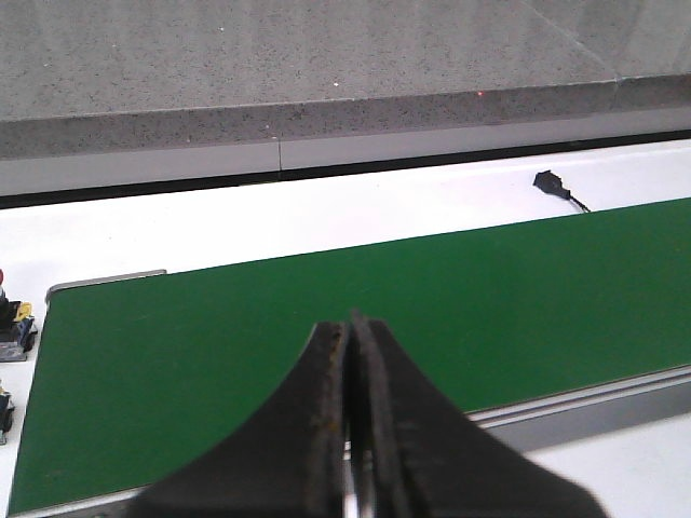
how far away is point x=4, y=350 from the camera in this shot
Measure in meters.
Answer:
About 0.391 meters
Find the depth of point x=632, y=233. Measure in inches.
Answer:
About 17.0 inches
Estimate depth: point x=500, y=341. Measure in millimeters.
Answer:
About 348 millimeters
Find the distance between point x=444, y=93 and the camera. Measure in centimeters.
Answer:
About 54.5 centimeters
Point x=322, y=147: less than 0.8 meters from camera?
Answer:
Yes
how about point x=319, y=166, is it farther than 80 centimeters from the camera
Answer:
No
